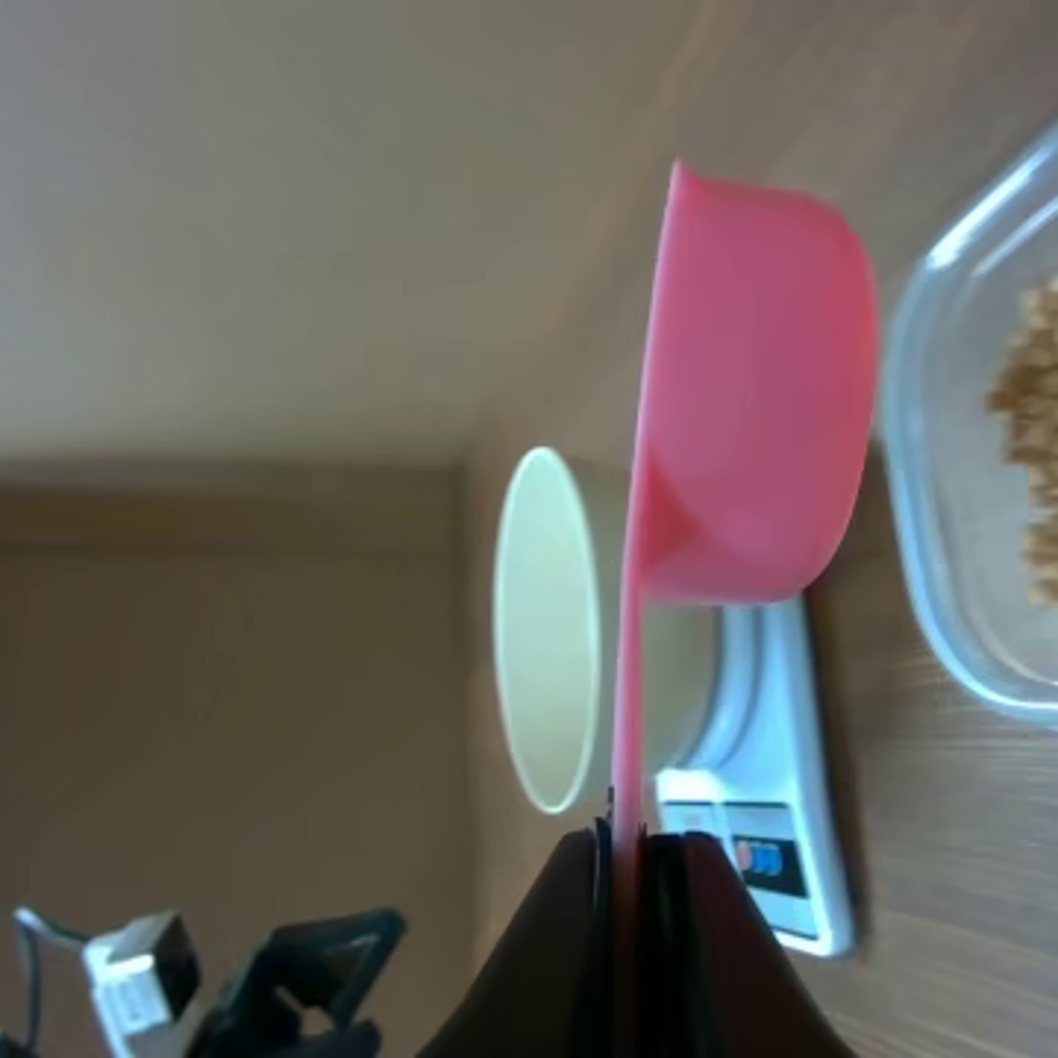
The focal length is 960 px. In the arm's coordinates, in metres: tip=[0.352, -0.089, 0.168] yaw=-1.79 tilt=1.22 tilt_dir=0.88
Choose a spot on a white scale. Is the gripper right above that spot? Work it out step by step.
White scale: pixel (747, 792)
Going straight down, the gripper lands: right of the image
Gap right in the image ~ -0.287 m
Gap up in the image ~ -0.077 m
Image right, in the arm's axes = (cos(yaw), sin(yaw)) = (cos(-1.79), sin(-1.79)) = (-0.217, -0.976)
Image up, in the arm's axes = (-sin(yaw), cos(yaw)) = (0.976, -0.217)
Move = gap right * image right + gap up * image up = -0.287 * (-0.217, -0.976) + (-0.077) * (0.976, -0.217) = (-0.013, 0.297) m
New position = tip + move = (0.352, -0.089) + (-0.013, 0.297) = (0.339, 0.208) m
Distance to move = sqrt((-0.013)**2 + 0.297**2) = 0.297 m
Lined up (within 0.02 m)? 0.297 >= 0.02, so no
